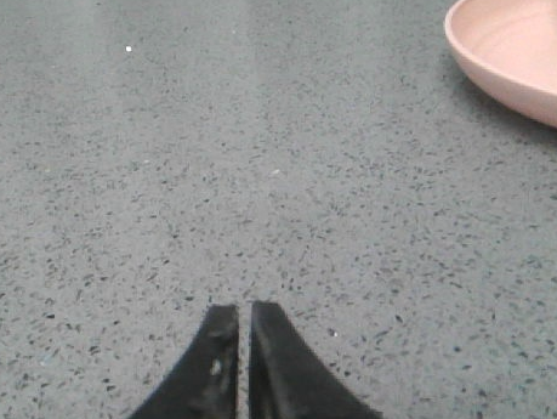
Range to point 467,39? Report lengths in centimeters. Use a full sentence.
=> Relative to the camera, point 467,39 sits at a depth of 31.4 cm.
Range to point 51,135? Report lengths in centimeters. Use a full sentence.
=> Relative to the camera, point 51,135 sits at a depth of 30.2 cm.
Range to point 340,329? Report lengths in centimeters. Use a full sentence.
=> Relative to the camera, point 340,329 sits at a depth of 17.8 cm.
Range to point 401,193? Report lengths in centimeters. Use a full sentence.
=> Relative to the camera, point 401,193 sits at a depth of 23.2 cm.
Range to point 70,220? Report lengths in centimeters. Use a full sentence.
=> Relative to the camera, point 70,220 sits at a depth of 23.6 cm.
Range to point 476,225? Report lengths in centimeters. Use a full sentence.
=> Relative to the camera, point 476,225 sits at a depth of 21.3 cm.
